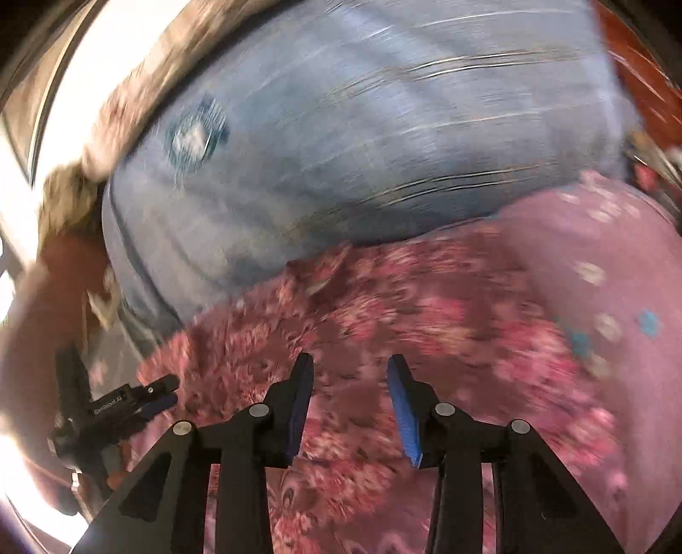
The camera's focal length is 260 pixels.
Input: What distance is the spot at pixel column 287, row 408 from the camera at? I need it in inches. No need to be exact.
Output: 3 inches
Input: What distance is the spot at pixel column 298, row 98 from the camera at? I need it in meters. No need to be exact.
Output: 0.26 meters
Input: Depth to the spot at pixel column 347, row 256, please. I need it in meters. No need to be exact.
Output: 0.30 meters
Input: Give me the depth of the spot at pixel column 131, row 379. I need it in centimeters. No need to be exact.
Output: 41 centimeters
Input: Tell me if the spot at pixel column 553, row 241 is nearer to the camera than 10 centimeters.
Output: nope
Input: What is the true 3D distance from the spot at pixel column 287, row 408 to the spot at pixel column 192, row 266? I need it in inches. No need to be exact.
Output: 17 inches
